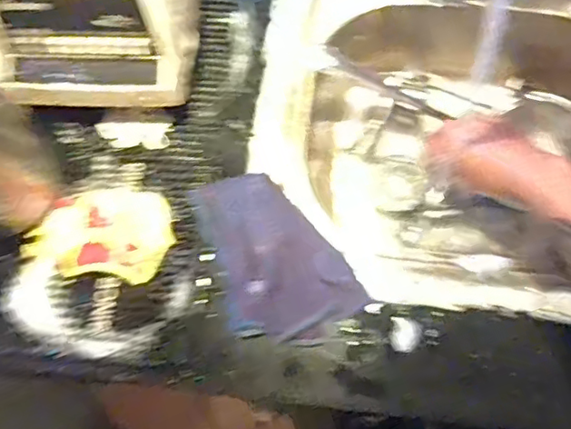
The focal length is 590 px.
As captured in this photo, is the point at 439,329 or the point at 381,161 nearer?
the point at 439,329

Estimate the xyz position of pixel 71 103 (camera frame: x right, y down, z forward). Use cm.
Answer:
(-19.9, -10.5, 58.4)

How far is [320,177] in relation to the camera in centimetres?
69.3

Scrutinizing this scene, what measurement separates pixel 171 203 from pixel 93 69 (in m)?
0.136

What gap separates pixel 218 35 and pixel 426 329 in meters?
0.351

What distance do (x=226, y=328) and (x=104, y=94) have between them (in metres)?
0.243

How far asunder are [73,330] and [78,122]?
197 millimetres

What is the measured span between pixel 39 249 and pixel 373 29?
42.5 cm

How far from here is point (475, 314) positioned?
50.3 cm

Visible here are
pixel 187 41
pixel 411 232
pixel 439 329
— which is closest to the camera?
pixel 439 329

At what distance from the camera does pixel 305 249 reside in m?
0.537

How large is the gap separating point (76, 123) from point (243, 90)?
0.534ft

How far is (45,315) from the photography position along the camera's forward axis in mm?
554

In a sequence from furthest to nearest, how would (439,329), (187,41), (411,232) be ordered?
(411,232), (187,41), (439,329)

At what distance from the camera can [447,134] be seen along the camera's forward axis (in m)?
0.580

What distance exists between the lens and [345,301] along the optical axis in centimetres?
52.8

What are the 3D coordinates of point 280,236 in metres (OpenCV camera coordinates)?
(-0.003, 0.020, 0.533)

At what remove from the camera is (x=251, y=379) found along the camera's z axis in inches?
20.44

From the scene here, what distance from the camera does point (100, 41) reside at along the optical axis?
0.526 meters

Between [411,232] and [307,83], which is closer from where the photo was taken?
[307,83]

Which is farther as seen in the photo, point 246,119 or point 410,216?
point 410,216

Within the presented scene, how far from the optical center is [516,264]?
0.518 m

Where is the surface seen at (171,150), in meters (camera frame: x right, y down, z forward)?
(-0.107, -0.062, 0.585)
